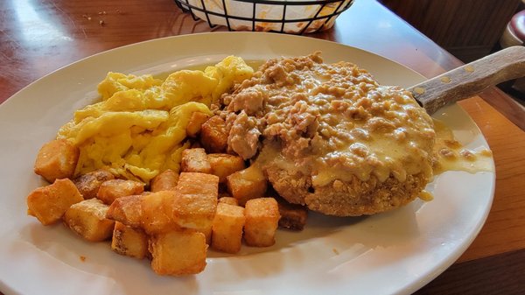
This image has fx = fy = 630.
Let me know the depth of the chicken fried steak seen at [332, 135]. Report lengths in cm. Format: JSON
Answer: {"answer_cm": 39.6}
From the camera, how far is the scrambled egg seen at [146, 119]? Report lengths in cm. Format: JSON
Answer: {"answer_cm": 43.2}
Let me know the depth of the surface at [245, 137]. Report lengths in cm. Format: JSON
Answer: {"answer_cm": 41.2}
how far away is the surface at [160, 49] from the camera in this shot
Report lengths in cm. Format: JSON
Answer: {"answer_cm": 51.5}
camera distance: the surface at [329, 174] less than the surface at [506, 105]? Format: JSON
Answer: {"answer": true}
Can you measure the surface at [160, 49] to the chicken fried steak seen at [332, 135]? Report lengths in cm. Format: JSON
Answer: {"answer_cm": 18.9}
